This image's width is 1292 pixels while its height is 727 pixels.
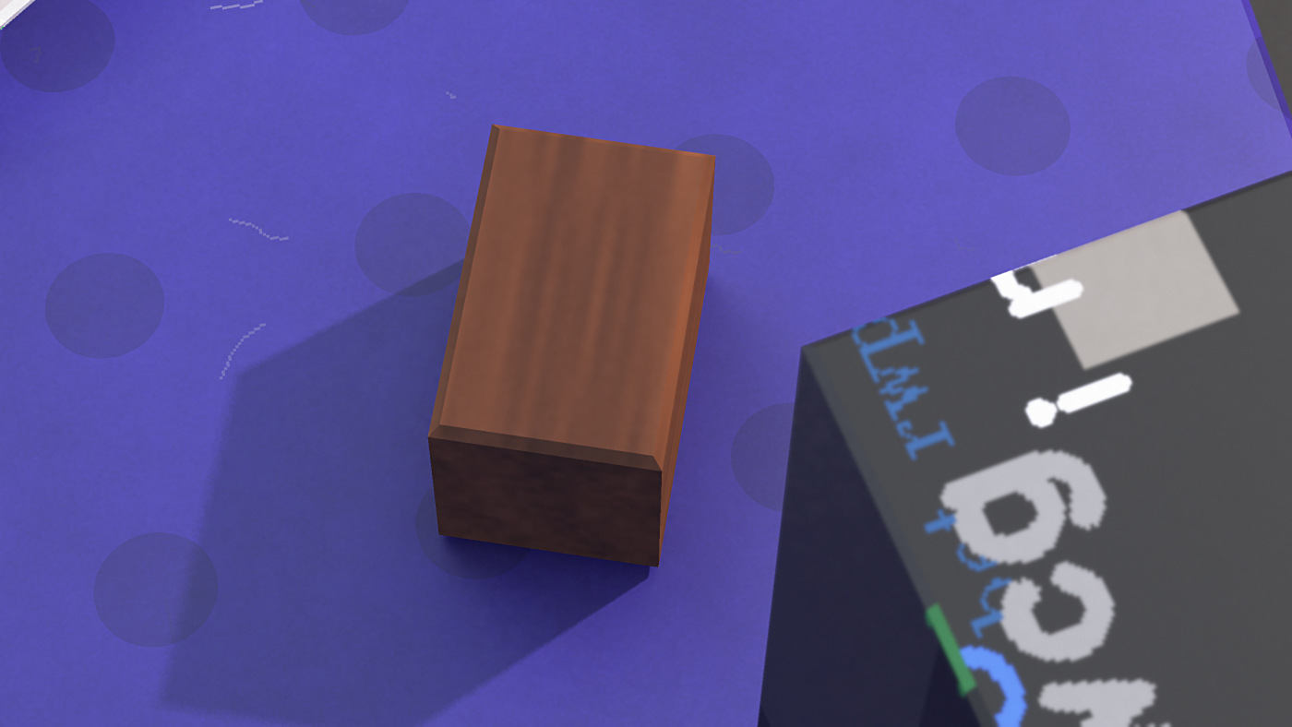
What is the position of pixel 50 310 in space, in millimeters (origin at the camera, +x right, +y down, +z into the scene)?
(-92, -8, 515)

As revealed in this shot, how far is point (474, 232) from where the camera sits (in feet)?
1.576

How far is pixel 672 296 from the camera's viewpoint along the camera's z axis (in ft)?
1.559

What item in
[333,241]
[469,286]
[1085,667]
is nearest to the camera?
[1085,667]

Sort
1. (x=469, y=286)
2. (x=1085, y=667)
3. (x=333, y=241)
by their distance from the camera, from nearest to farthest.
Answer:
(x=1085, y=667), (x=469, y=286), (x=333, y=241)

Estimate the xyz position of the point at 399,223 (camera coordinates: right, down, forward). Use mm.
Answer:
(-39, -22, 523)

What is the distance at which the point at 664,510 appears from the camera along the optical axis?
1.606 feet

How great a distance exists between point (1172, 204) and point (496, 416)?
12.4 centimetres

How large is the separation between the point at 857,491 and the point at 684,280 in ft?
0.726

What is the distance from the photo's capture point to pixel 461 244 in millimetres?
521

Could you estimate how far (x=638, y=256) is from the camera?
478mm

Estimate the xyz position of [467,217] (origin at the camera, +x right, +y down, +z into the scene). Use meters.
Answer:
(-0.028, -0.023, 0.523)

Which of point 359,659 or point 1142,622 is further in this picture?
point 359,659

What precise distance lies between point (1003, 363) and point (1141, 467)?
0.013m

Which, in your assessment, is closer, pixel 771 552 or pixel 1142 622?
pixel 1142 622

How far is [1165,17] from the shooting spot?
541mm

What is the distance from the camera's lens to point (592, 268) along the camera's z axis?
0.477m

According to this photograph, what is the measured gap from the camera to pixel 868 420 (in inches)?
10.02

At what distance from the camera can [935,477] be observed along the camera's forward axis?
0.828ft

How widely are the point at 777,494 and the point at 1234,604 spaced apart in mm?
256

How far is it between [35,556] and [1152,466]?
0.908 ft

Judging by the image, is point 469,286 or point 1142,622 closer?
point 1142,622

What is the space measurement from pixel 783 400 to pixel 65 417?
10.9cm
